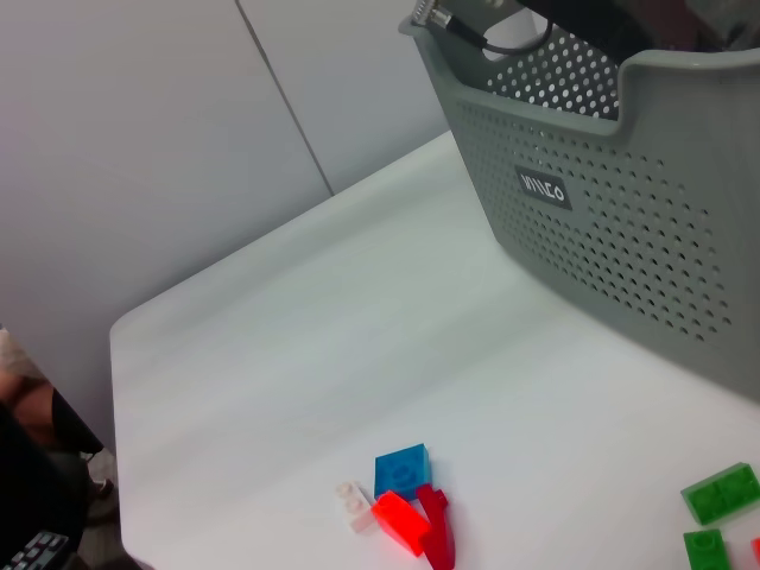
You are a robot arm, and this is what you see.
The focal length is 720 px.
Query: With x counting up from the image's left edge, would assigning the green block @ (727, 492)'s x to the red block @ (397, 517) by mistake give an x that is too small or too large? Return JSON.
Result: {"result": "too large"}
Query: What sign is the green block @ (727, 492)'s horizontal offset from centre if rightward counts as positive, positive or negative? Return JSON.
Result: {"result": "positive"}
